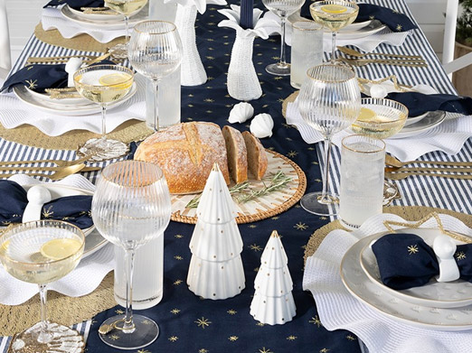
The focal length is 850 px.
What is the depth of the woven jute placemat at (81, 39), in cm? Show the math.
Opposite edges: (34, 29), (122, 43)
Real size ≈ 23.2 cm
Size in the image = √((122 − 34)² + (43 − 29)²) = 89 px
Distance = focal length × real size / size in the image = 850 × 23.2 / 89 = 221.6 cm
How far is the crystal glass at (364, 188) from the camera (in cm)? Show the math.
Opposite edges: (361, 135), (357, 229)
Real size ≈ 14.5 cm
Size in the image = √((361 − 357)² + (229 − 135)²) = 94 px
Distance = focal length × real size / size in the image = 850 × 14.5 / 94 = 131.1 cm
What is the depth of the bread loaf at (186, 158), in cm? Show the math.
Opposite edges: (133, 158), (227, 158)
Real size ≈ 15.6 cm
Size in the image = 227 − 133 = 94 px
Distance = focal length × real size / size in the image = 850 × 15.6 / 94 = 141.1 cm
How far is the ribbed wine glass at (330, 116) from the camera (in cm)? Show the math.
Opposite edges: (328, 63), (328, 215)
Real size ≈ 24.1 cm
Size in the image = 215 − 63 = 152 px
Distance = focal length × real size / size in the image = 850 × 24.1 / 152 = 134.8 cm
